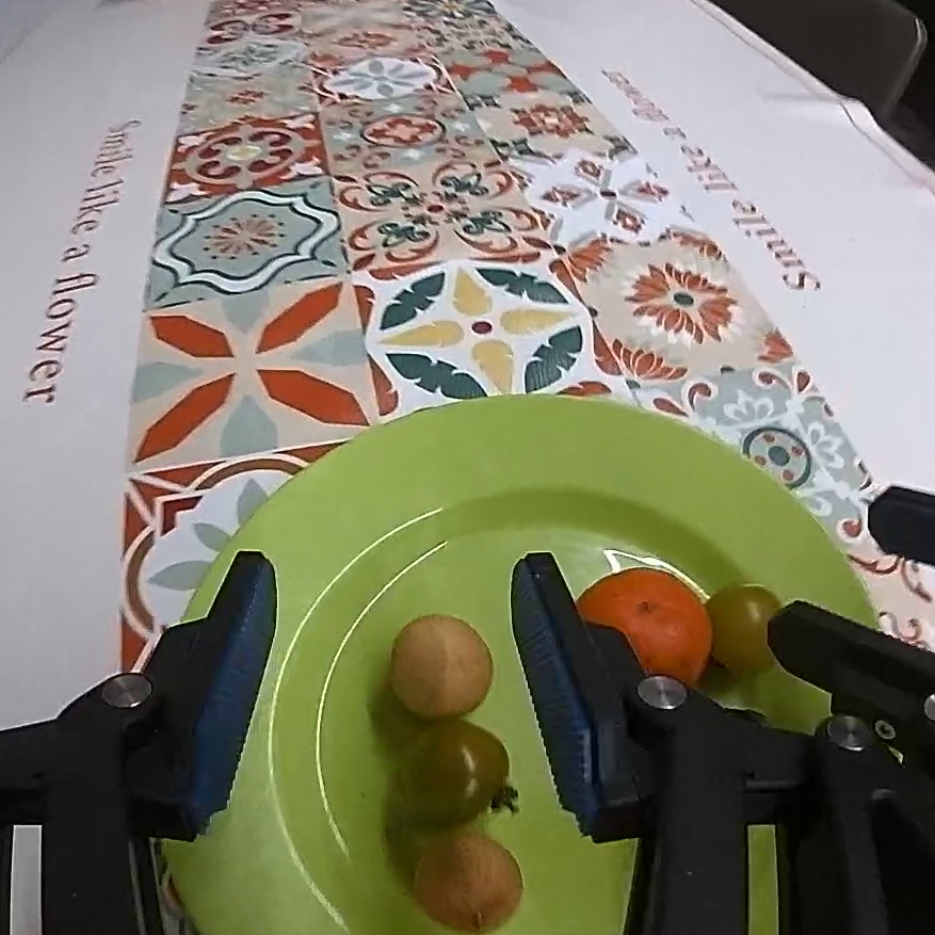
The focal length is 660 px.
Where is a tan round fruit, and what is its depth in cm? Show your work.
Pixel: (439, 662)
Edge pixels: (390, 666), (492, 666)
Apparent size = 492 - 390 = 102 px
Real size ≈ 2.6 cm
Depth = focal length * real size / apparent size = 660 * 2.6 / 102 = 16.8 cm
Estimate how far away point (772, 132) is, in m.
0.404
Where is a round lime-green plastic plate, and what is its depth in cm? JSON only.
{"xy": [421, 517], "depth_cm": 20.2}
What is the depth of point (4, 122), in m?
0.467
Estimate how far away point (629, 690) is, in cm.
8.1
